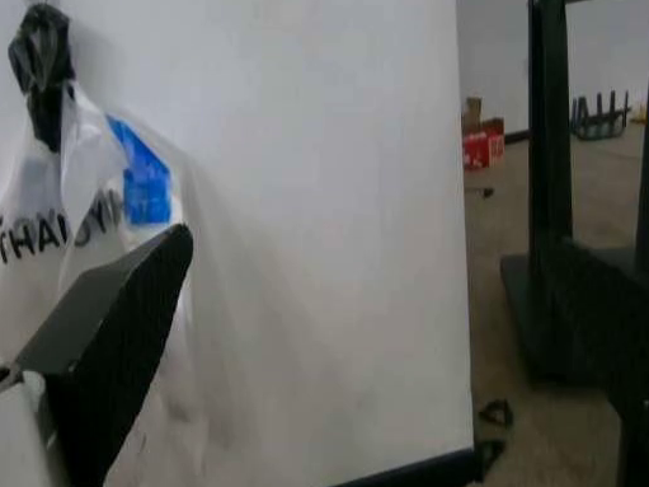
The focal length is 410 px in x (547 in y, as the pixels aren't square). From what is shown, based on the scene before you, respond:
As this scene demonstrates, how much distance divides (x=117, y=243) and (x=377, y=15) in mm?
399

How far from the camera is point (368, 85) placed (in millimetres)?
543

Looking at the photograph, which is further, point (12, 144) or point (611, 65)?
point (611, 65)

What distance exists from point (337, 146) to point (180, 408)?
0.323 meters

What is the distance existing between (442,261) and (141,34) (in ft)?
1.520

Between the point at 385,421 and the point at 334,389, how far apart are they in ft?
0.307

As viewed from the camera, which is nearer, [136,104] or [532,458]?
[136,104]

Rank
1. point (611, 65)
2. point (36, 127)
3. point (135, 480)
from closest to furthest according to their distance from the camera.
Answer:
point (36, 127) < point (135, 480) < point (611, 65)

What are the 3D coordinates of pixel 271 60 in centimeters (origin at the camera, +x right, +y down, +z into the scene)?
(-6.9, -17.5, 52.2)

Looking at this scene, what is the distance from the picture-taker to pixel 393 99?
0.551 metres

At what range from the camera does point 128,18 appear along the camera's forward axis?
0.491 meters

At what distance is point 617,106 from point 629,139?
0.268 m

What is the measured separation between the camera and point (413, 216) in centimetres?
58.6

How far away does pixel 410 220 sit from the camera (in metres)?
0.587

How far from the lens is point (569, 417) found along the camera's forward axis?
779mm

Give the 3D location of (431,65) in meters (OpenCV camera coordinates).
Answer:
(0.142, -0.178, 0.548)

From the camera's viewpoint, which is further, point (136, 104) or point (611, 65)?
point (611, 65)

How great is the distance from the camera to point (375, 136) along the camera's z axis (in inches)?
21.95

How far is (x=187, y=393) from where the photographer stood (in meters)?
0.497

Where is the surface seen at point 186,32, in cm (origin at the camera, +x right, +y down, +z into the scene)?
(-17.2, -19.6, 50.3)

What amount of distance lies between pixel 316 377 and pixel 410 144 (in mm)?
287

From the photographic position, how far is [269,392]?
2.012 feet

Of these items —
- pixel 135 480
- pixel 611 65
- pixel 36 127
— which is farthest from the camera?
pixel 611 65
